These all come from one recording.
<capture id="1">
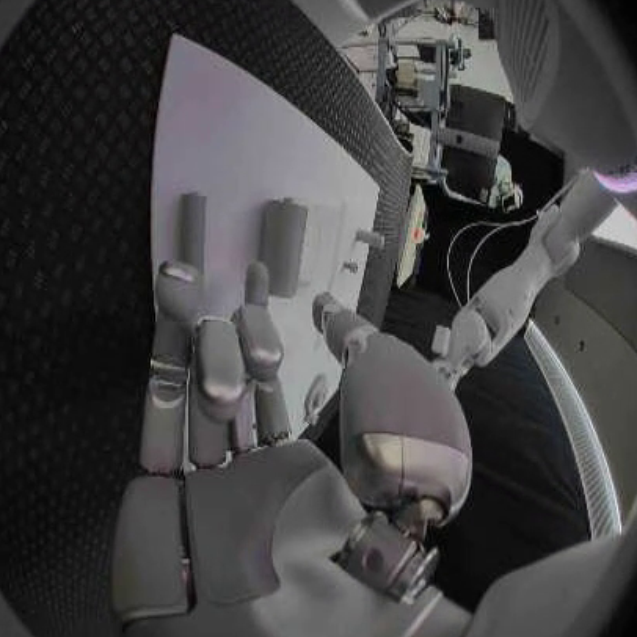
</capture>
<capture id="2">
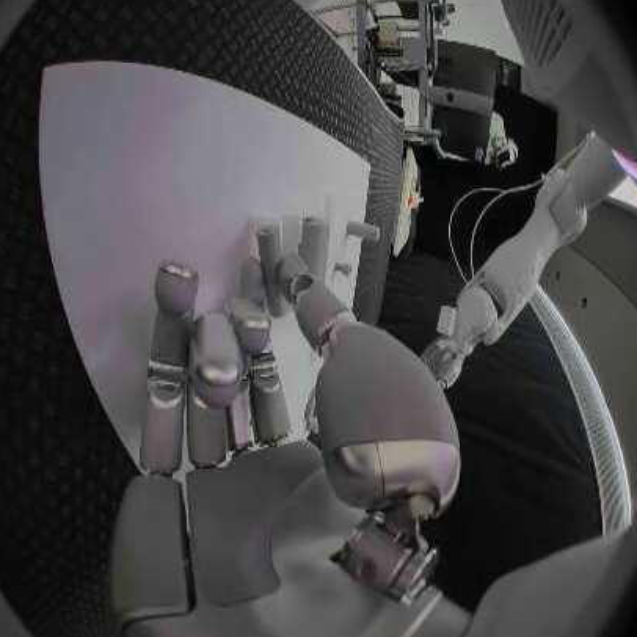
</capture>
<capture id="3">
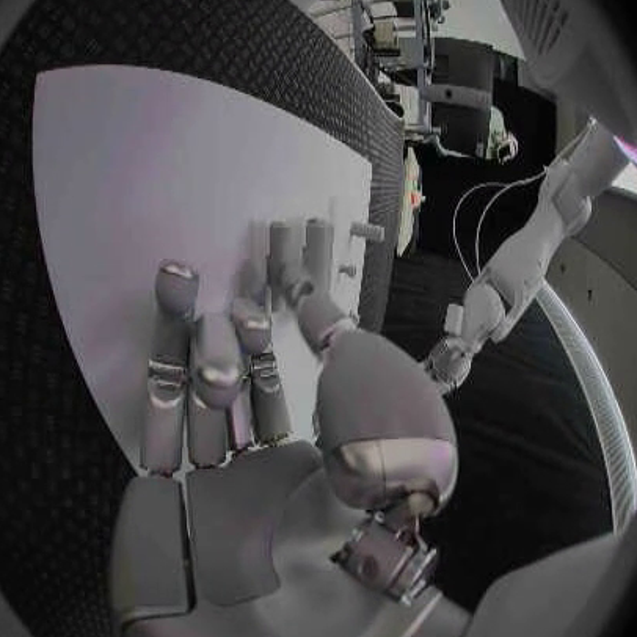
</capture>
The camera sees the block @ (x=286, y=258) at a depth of 0.130 metres.
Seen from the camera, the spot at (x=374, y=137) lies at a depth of 0.313 metres.
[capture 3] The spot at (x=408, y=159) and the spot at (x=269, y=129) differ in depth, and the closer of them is the spot at (x=269, y=129).
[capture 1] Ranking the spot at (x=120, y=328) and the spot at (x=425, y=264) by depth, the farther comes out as the spot at (x=425, y=264).
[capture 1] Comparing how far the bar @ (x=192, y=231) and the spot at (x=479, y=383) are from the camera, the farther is the spot at (x=479, y=383).
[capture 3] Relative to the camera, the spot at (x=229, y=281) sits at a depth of 0.121 metres.
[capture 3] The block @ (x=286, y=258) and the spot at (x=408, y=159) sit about 1.417 metres from each other.
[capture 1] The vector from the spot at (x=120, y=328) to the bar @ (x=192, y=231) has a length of 0.063 metres.
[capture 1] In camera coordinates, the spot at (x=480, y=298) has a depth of 0.424 metres.
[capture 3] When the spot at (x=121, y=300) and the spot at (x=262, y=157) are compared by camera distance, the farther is the spot at (x=262, y=157).
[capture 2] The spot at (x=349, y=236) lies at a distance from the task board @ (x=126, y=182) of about 0.276 metres.
